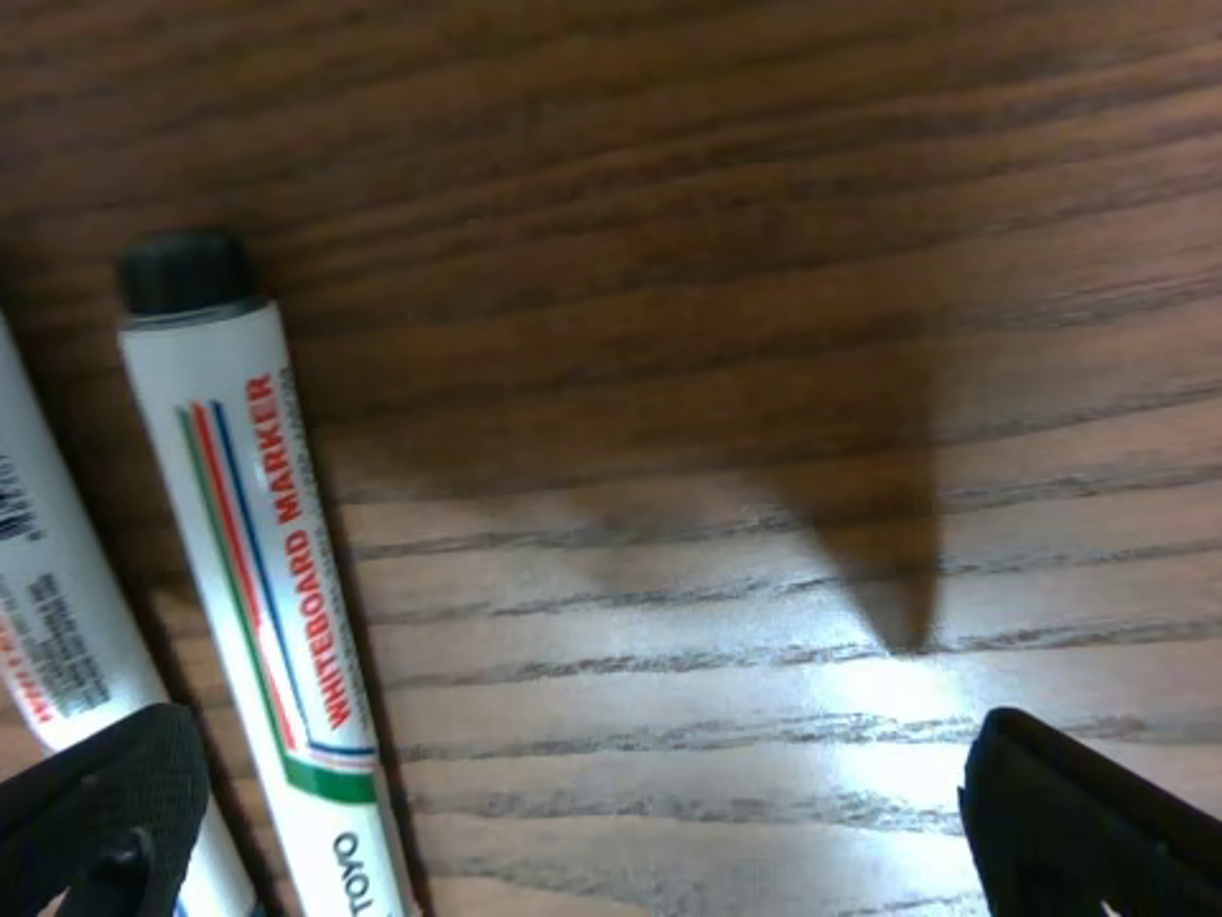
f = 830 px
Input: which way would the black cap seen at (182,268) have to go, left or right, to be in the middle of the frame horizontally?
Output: right
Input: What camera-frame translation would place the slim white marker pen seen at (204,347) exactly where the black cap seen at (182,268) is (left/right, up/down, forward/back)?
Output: 0.003 m to the left, 0.008 m up and 0.001 m forward
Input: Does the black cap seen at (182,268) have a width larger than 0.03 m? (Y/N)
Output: N
